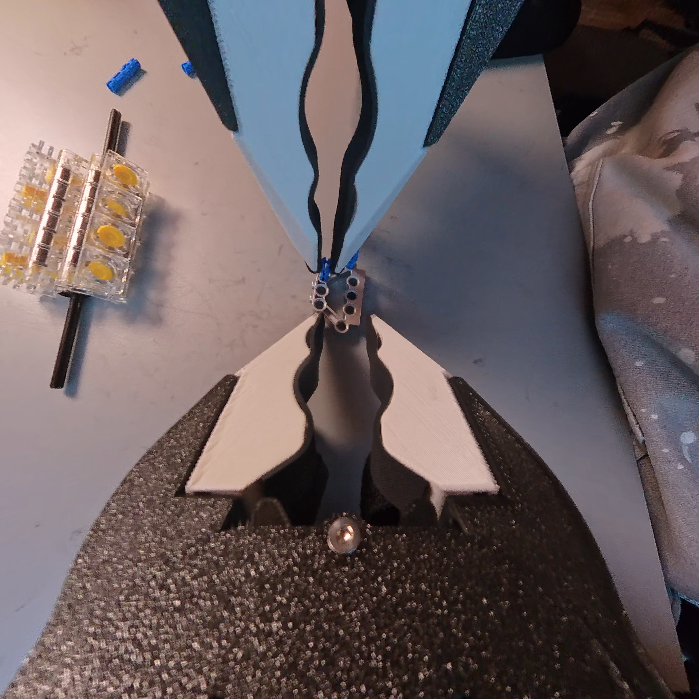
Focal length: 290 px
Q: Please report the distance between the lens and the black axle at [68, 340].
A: 133 millimetres.
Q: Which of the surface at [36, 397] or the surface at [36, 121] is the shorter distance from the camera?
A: The surface at [36, 397].
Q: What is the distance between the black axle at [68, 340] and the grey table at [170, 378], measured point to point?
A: 46 millimetres.
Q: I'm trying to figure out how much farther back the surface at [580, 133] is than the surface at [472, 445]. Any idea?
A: 176 millimetres.
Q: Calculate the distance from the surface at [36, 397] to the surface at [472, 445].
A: 181 millimetres.
